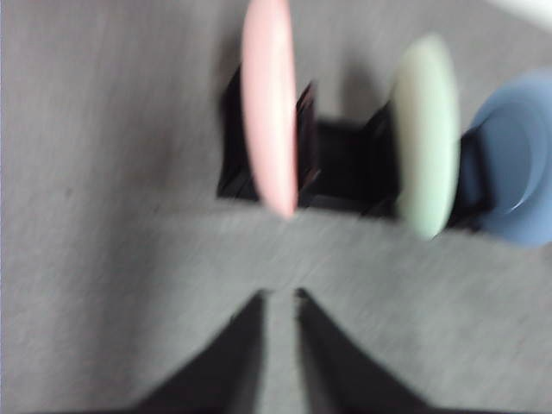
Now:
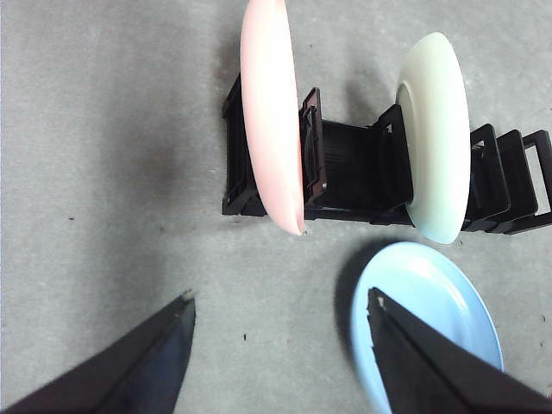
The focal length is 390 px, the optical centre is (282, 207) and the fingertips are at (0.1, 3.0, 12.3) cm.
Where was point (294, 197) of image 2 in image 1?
[288, 183]
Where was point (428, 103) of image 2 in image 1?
[419, 104]
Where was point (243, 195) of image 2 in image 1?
[238, 179]
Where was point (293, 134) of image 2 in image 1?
[289, 124]
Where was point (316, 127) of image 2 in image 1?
[312, 118]
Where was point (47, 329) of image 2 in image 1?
[40, 296]
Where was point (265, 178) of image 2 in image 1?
[259, 164]
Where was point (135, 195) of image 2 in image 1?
[132, 174]
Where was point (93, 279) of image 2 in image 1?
[87, 250]
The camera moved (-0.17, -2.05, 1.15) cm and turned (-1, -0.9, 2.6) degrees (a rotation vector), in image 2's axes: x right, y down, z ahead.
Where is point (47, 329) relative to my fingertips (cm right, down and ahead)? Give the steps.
Same point in image 1: (40, 296)
Lens distortion: small
Without the rotation = (40, 296) rotated by (1, 0.9, -2.6) degrees = (53, 299)
Parallax in y = 299 - 329 = -30 px
Pixels from centre = 299 - 207 = 92 px
Depth = (focal length · move down - pixels from centre · move ahead) / parallax = (390 · (-2.05) - 92 · 1.15) / (-30) = (-799.5 - 105.8) / (-30) = -905.3 / (-30) = 30.2 cm
Right of the camera ≈ -18.0 cm
Down from the camera ≈ 9.4 cm
Offset = (right, down, depth) - fingertips = (-18.0, 9.4, 30.2) - (0.1, 3.0, 12.3) = (-18.1, 6.4, 17.9) cm
Between the fingers? no
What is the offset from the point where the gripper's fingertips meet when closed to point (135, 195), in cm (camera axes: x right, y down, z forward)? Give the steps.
Same point in image 1: (132, 174)
Lens distortion: small
Without the rotation = (132, 174) rotated by (1, 0.9, -2.6) degrees = (137, 174)
Parallax in y = 174 - 195 = -21 px
Pixels from centre = 174 - 207 = -33 px
Depth = (focal length · move down - pixels from centre · move ahead) / parallax = (390 · (-2.05) - (-33) · 1.15) / (-21) = (-799.5 - (-37.95)) / (-21) = -761.55 / (-21) = 36.3 cm
Right of the camera = (x - centre x) · depth / focal length = (135 - 282) · 36.3 / 390 = -13.7 cm
Down from the camera = (y - centre y) · depth / focal length = (195 - 207) · 36.3 / 390 = -1.1 cm
Offset = (right, down, depth) - fingertips = (-13.7, -1.1, 36.3) - (0.1, 3.0, 12.3) = (-13.8, -4.1, 24.0) cm
Between the fingers? no
